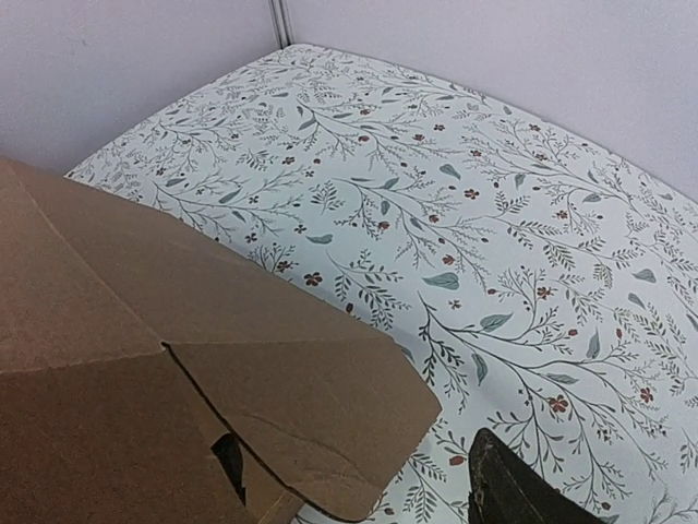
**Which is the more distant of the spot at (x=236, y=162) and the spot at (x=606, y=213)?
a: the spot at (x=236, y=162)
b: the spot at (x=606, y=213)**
a

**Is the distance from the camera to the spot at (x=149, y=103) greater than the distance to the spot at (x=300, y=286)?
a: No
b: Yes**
b

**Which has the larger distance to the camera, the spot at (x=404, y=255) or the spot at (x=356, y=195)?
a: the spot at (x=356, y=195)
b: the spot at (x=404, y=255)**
a

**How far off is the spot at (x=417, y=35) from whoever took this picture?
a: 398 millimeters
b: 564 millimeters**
b

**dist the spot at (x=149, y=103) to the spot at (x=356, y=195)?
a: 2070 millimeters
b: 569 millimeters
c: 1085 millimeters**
b

